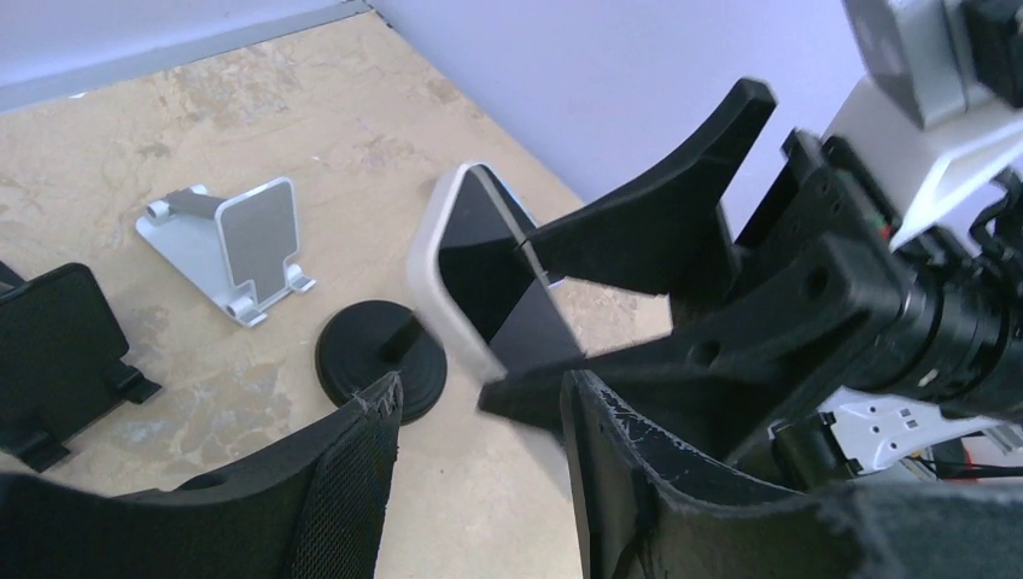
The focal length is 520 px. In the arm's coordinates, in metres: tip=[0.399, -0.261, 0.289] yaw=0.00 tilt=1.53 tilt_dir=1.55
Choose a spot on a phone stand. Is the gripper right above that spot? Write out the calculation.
Phone stand: at (224, 240)
Going straight down, the gripper lands at: (282, 568)
Gap right in the picture ≈ -0.102 m
Gap up in the picture ≈ 0.168 m
Picture right, in the arm's axes = (cos(yaw), sin(yaw)) = (cos(0.00), sin(0.00)) = (1.000, 0.000)
Picture up, in the arm's axes = (-sin(yaw), cos(yaw)) = (0.000, 1.000)
Move = gap right × picture right + gap up × picture up = -0.102 × (1.000, 0.000) + 0.168 × (0.000, 1.000) = (-0.102, 0.168) m
Goal = tip + move = (0.399, -0.261) + (-0.102, 0.168) = (0.297, -0.093) m
Distance to move = √((-0.102)² + 0.168²) = 0.197 m
Lined up (within 0.02 m)? 0.197 ≥ 0.02, so no
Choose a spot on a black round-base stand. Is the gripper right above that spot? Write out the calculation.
Black round-base stand: at (374, 343)
Going straight down, the gripper lands at: (282, 568)
Gap right in the picture ≈ 0.022 m
Gap up in the picture ≈ 0.168 m
Picture right, in the arm's axes = (cos(yaw), sin(yaw)) = (cos(0.00), sin(0.00)) = (1.000, 0.000)
Picture up, in the arm's axes = (-sin(yaw), cos(yaw)) = (0.000, 1.000)
Move = gap right × picture right + gap up × picture up = 0.022 × (1.000, 0.000) + 0.168 × (0.000, 1.000) = (0.022, 0.168) m
Goal = tip + move = (0.399, -0.261) + (0.022, 0.168) = (0.421, -0.093) m
Distance to move = √(0.022² + 0.168²) = 0.169 m
Lined up (within 0.02 m)? 0.169 ≥ 0.02, so no
